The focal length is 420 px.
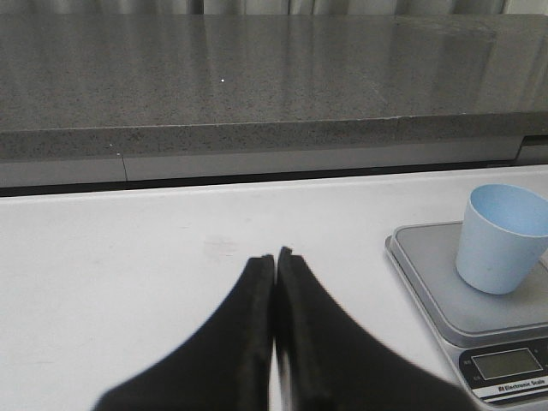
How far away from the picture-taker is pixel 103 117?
0.55 meters

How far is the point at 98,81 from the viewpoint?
0.66 meters

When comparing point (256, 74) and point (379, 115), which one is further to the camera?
point (256, 74)

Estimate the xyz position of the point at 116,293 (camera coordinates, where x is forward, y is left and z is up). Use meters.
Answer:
(0.433, 0.162, -0.109)

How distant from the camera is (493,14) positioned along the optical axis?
44.89 inches

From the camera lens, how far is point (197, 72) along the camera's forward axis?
2.306 ft

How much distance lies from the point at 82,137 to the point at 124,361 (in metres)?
0.29

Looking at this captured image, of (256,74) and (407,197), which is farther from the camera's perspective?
(256,74)

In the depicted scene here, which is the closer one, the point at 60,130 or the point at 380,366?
the point at 380,366

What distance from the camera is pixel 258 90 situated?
2.103ft

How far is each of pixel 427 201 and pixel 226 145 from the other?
0.29 meters

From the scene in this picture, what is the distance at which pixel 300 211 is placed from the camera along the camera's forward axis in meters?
0.56

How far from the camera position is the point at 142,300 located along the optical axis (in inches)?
16.74

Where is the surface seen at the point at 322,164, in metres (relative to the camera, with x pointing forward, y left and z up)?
(0.621, -0.071, 0.032)

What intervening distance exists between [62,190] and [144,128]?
15.5 centimetres

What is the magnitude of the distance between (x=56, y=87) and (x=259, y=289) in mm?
640

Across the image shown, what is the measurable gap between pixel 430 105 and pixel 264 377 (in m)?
0.60

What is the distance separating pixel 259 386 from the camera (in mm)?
69

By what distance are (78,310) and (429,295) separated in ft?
1.11

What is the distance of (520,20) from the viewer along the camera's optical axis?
1086mm

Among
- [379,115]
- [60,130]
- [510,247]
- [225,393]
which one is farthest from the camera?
[379,115]

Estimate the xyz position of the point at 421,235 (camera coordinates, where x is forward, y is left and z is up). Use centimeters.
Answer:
(46.5, -16.2, -5.5)

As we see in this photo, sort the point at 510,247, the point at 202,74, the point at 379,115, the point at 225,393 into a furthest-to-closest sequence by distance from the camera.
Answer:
1. the point at 202,74
2. the point at 379,115
3. the point at 510,247
4. the point at 225,393
